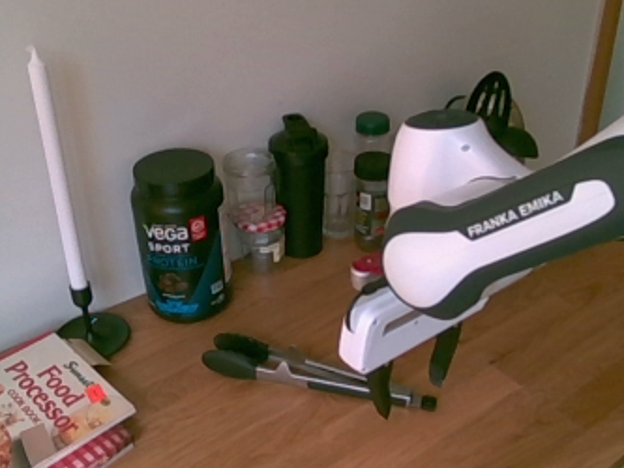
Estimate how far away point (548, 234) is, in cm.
51.8
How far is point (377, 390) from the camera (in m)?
0.82
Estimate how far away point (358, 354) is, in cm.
74.4
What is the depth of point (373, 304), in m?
0.74
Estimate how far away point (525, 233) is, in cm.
52.8
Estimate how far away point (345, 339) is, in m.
0.76
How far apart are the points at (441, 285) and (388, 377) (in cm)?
24.7
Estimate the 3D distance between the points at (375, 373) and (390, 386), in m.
0.03
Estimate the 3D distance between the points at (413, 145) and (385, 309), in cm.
16.8
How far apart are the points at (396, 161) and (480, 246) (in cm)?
17.1
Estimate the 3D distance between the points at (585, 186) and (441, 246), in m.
0.12
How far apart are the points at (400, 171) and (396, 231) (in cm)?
10.4
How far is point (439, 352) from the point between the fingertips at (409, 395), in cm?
6.1
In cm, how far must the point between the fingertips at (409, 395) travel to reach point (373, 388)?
6.5
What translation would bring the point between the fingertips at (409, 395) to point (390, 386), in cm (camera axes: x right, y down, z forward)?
-2.8, -2.3, -5.5
